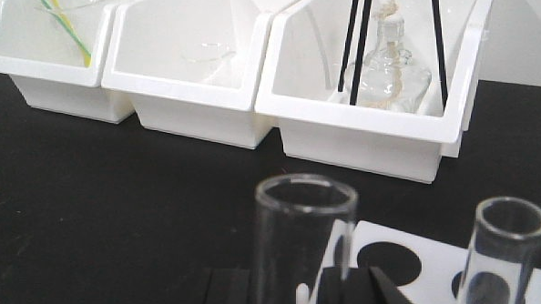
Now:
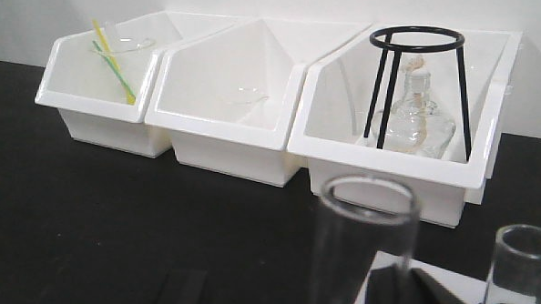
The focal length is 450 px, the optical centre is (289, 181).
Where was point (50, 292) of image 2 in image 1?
[11, 274]
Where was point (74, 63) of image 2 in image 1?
[21, 23]
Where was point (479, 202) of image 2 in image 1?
[456, 155]
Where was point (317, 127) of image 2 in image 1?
[286, 84]
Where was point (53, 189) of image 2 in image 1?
[10, 163]
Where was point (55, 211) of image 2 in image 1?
[13, 187]
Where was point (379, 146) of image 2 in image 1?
[352, 101]
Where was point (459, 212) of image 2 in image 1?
[435, 167]
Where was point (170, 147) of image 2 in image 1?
[133, 112]
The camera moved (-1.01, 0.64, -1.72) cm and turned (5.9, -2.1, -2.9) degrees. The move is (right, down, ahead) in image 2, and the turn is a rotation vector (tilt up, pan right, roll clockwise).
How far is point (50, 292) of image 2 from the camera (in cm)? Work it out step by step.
In image 1: (11, 274)
Lens distortion: small
Without the rotation = (11, 274) rotated by (-5.9, 2.1, 2.9) degrees = (21, 307)
Shift in x = 21 - 50 = -29 px
Pixels from centre = 21 - 289 = -268 px
Depth = (focal length * move right - pixels from centre * move ahead) / shift = (450 * (-1.01) - (-268) * (-1.72)) / (-29) = (-454.5 - 460.96) / (-29) = -915.46 / (-29) = 31.6 cm
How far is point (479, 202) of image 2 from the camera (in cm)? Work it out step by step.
In image 1: (456, 155)
Lens distortion: small
Without the rotation = (456, 155) rotated by (-5.9, 2.1, 2.9) degrees = (475, 210)
Shift in y = 210 - 202 = 8 px, too small to triangulate
Depth ~ 39.5 cm
